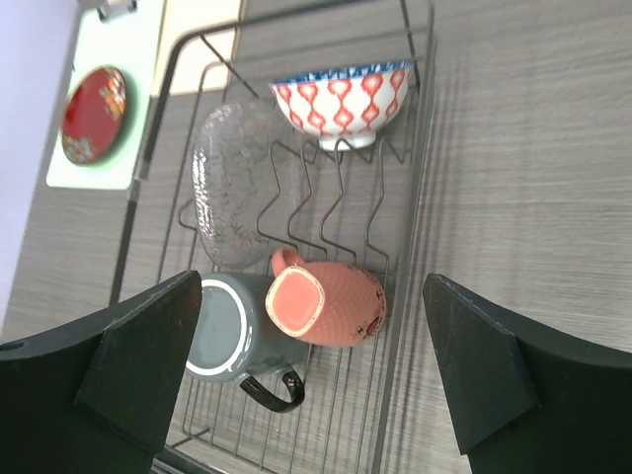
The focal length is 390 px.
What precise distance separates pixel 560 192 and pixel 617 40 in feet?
0.41

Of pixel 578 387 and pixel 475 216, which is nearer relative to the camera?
pixel 578 387

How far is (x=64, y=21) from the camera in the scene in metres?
0.71

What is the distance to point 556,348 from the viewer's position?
0.249ft

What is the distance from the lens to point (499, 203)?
1.025 ft

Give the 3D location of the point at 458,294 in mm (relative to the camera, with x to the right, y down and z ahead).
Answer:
(43, 18, 116)

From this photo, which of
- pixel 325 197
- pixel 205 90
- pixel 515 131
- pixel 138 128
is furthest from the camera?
pixel 138 128

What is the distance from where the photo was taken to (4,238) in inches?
25.48

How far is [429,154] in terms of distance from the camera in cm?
34.7

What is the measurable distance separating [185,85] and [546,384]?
55.3cm

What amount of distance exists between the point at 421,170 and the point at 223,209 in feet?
0.54

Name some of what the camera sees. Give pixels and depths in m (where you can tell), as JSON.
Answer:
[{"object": "mug", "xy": [222, 331], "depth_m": 0.284}, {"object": "cup", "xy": [331, 307], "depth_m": 0.253}, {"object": "clear glass plate", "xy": [232, 182]}]

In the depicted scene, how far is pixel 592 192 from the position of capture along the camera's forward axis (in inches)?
11.16

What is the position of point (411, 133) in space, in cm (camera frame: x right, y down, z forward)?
(8.7, -9.5, 35.8)

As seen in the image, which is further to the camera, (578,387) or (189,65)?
(189,65)

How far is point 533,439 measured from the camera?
74mm

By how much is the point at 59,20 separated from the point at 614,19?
84.3cm

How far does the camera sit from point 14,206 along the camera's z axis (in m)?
0.66
